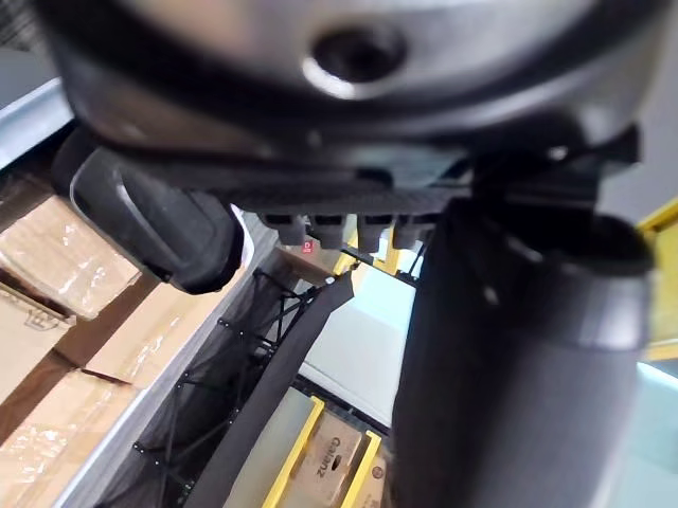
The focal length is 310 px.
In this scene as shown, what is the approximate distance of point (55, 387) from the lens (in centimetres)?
38.8

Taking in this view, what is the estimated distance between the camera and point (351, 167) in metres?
0.053

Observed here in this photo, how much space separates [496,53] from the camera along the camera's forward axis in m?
0.038

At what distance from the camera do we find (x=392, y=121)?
4.5cm

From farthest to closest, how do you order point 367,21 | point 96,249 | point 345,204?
point 96,249 → point 345,204 → point 367,21

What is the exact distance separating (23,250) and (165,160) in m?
0.377

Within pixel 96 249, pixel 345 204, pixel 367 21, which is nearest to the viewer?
pixel 367 21

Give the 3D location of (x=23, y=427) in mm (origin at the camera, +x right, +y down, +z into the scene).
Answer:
(-389, 184, 364)

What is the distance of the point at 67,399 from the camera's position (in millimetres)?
407

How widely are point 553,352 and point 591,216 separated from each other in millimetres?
22

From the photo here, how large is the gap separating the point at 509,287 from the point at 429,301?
0.017m

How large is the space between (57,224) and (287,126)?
39.4 cm

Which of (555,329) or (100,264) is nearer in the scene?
(555,329)

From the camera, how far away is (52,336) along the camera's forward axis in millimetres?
345

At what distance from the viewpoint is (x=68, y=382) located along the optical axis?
400 millimetres

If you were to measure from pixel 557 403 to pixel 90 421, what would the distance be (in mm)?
613

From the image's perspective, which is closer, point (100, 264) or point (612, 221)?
point (612, 221)

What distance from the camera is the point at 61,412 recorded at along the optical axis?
1.329ft

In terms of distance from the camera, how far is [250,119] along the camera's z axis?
0.154 feet

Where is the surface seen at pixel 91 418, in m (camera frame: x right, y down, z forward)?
(-0.377, 0.212, 0.453)

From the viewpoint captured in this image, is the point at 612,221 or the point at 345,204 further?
the point at 345,204

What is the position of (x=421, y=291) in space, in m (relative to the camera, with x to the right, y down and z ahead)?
(0.013, 0.004, 0.061)

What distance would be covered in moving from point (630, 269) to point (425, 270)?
0.097 feet
